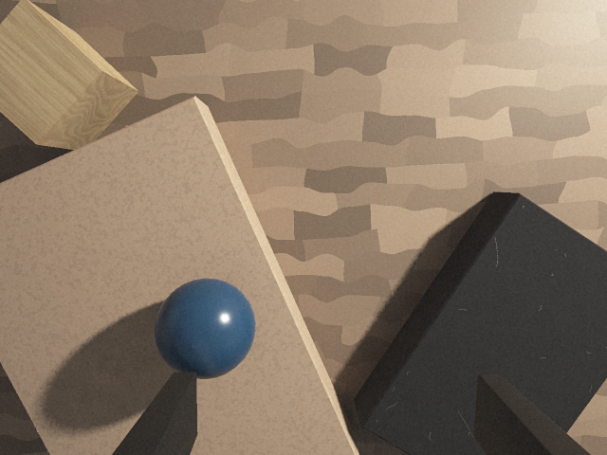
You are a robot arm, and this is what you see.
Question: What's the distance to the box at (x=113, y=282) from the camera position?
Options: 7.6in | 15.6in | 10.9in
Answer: 7.6in

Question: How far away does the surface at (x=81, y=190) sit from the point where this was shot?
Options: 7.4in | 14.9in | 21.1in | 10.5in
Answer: 7.4in

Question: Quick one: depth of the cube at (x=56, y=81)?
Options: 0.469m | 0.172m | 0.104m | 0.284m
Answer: 0.172m

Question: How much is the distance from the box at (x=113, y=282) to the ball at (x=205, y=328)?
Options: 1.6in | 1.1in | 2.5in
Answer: 2.5in

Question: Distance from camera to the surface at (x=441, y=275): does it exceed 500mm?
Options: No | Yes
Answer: No

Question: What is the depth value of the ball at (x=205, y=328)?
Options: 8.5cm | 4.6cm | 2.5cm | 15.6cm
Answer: 15.6cm

